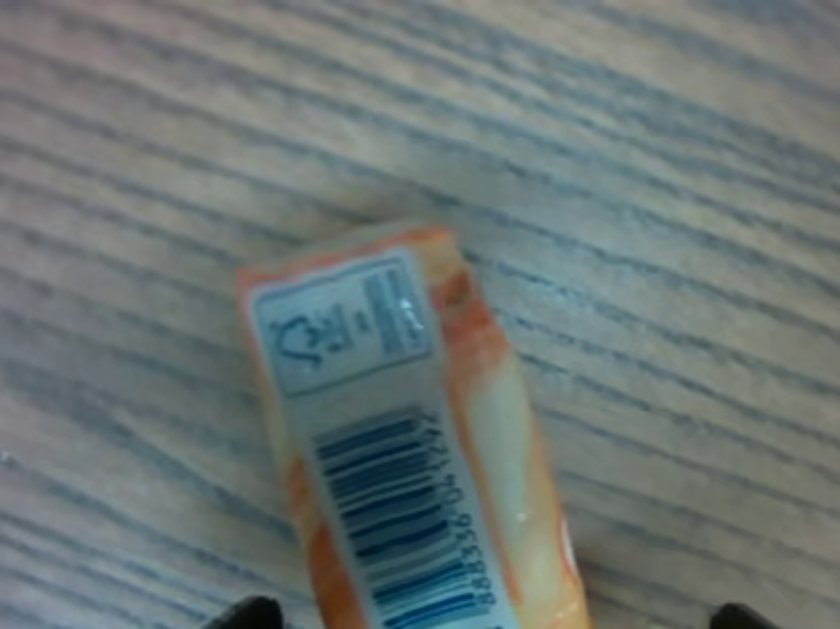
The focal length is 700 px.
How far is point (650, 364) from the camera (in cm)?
12.9
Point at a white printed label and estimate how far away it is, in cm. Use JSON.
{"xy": [345, 321], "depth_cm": 6.8}
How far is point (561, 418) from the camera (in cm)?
12.7
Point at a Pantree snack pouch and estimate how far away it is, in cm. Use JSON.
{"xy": [402, 426], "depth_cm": 6.9}
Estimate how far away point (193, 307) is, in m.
0.116
